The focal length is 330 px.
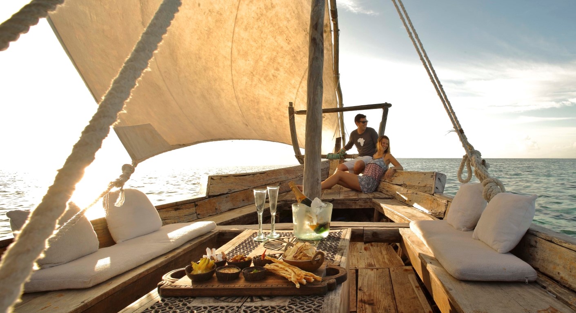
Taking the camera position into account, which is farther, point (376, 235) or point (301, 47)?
point (301, 47)

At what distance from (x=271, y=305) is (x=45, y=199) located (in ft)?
2.63

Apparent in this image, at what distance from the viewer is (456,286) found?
4.85 ft

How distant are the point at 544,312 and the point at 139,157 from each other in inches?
166

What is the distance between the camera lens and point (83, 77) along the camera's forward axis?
16.4 feet

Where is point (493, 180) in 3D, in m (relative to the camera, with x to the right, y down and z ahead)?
(1.30, 0.15, 2.09)

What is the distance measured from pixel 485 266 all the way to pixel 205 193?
2.85 metres

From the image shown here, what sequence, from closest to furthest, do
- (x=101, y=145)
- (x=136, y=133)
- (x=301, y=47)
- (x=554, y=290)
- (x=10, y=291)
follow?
(x=10, y=291)
(x=101, y=145)
(x=554, y=290)
(x=136, y=133)
(x=301, y=47)

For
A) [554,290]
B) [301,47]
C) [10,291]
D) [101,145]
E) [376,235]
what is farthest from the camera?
[301,47]

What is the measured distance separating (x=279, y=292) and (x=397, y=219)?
2.37 metres

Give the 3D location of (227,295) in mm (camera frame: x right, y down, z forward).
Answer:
(-199, 458, 1087)

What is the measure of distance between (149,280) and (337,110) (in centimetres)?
454

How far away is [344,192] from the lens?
15.7ft

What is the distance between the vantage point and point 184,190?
16344mm

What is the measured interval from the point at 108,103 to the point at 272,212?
1.52 meters

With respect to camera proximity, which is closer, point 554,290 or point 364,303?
point 554,290

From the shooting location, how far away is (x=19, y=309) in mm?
1254

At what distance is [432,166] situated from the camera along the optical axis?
49.2 metres

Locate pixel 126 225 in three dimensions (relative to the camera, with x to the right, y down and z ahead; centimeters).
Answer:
(-104, 45, 212)

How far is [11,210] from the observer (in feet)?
5.16

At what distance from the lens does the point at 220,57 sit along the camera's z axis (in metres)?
6.46

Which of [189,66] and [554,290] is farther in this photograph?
[189,66]

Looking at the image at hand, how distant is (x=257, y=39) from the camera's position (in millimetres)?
6363
